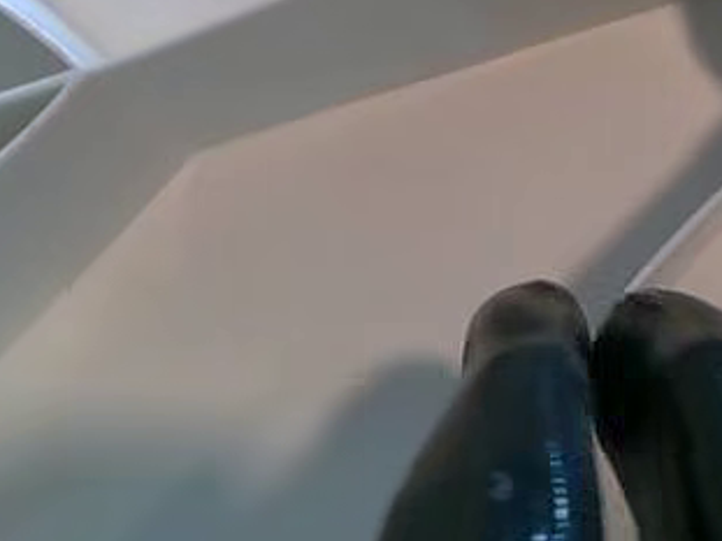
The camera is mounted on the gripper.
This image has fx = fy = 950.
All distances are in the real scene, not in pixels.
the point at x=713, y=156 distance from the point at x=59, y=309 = 11.0 cm
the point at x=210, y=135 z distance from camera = 16.0 cm
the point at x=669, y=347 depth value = 7.6 cm
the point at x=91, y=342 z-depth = 15.9 cm
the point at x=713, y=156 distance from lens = 15.7 cm
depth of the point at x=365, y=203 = 15.9 cm
